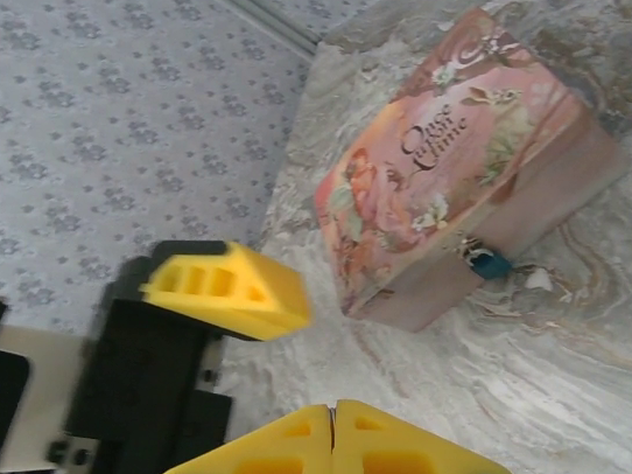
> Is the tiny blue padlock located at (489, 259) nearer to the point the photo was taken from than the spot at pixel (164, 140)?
yep
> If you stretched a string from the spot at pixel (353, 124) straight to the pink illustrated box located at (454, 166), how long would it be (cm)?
33.4 centimetres
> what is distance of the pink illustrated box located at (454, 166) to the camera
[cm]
35.4 centimetres
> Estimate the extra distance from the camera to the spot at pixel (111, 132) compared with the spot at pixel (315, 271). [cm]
11.2 centimetres
